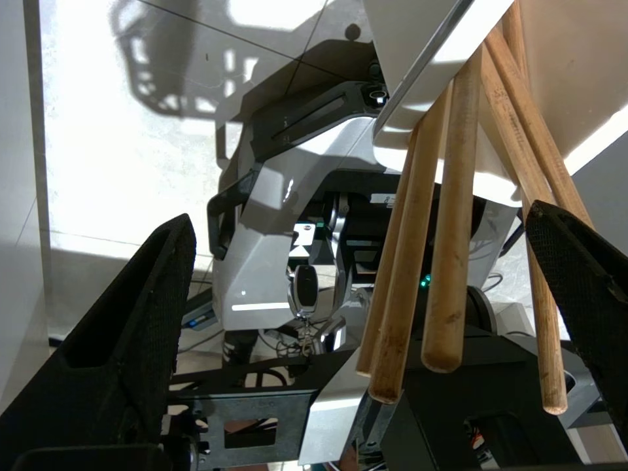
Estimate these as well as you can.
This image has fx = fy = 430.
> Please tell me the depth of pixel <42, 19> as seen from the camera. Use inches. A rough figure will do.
Its depth is about 25 in.
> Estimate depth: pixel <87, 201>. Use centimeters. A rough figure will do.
Somewhere near 91 cm.
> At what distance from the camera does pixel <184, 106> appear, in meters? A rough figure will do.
Roughly 0.76 m.
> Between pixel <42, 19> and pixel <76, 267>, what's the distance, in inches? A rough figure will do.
Straight line: 25 in.
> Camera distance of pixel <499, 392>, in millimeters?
That's 430 mm.
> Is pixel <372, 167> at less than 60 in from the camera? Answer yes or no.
yes
